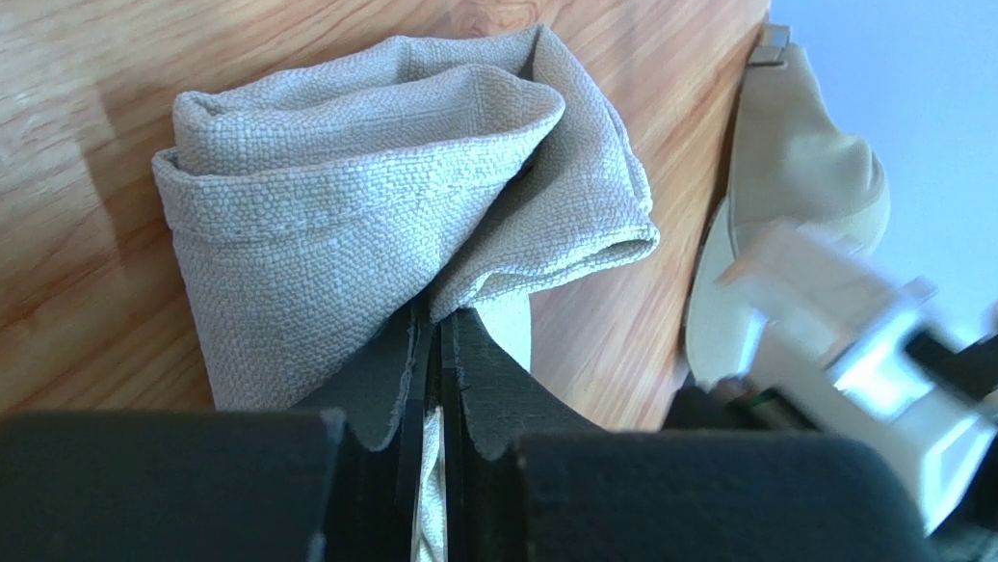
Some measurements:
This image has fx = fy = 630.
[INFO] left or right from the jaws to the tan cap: Right.
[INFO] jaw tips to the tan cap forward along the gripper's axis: 8.3 inches.
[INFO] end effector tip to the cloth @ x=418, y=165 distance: 2.0 inches.
